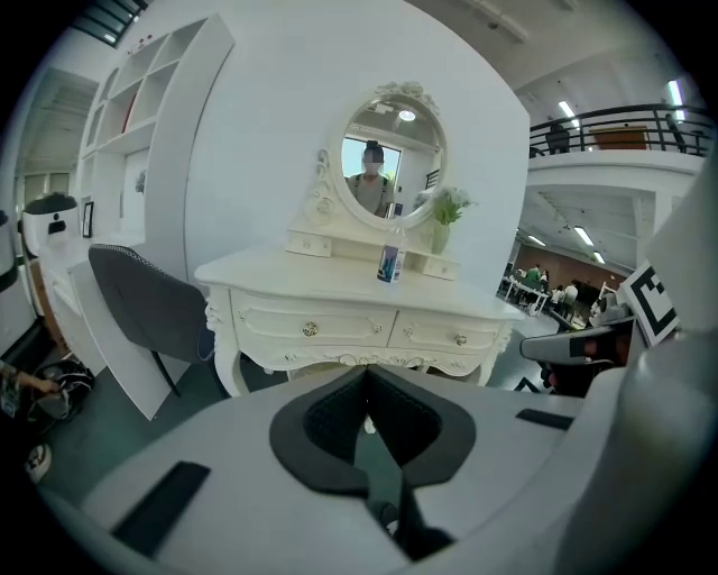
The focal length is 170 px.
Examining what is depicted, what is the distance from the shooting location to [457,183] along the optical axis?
0.66 meters

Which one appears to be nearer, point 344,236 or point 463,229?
point 344,236

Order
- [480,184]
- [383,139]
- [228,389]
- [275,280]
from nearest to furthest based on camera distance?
[275,280] < [228,389] < [383,139] < [480,184]

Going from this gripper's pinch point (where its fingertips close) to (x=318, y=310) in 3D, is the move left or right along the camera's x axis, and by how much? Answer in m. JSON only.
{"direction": "left", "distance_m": 0.100}

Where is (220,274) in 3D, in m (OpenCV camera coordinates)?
(-0.312, -0.023, 0.312)

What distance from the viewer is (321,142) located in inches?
21.74

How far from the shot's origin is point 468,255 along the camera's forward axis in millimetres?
797

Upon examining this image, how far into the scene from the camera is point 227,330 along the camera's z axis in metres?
0.36

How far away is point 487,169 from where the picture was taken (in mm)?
654

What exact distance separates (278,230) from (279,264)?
295 mm

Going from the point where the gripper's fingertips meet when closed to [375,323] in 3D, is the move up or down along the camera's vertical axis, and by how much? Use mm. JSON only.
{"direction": "down", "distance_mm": 41}

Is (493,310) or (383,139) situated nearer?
(493,310)

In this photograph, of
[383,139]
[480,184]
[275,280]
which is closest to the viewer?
[275,280]

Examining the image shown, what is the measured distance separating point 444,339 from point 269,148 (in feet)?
3.11

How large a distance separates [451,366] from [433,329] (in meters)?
0.17

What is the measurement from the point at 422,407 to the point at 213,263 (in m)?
0.51

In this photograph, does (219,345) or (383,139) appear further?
(383,139)

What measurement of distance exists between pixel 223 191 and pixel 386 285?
79.8cm

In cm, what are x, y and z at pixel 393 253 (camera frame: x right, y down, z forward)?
(7.8, -7.7, 40.1)

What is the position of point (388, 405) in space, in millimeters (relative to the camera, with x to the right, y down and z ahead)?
(16, 69, 84)

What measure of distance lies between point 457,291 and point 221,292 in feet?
2.26

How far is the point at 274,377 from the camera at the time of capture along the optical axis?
2.794 feet

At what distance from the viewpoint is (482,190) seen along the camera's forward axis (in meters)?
0.69

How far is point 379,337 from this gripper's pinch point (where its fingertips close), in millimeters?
321

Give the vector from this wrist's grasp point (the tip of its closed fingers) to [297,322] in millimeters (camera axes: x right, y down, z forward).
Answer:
(-146, 30, 243)

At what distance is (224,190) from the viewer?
56.6 cm

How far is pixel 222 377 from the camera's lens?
1.314 feet
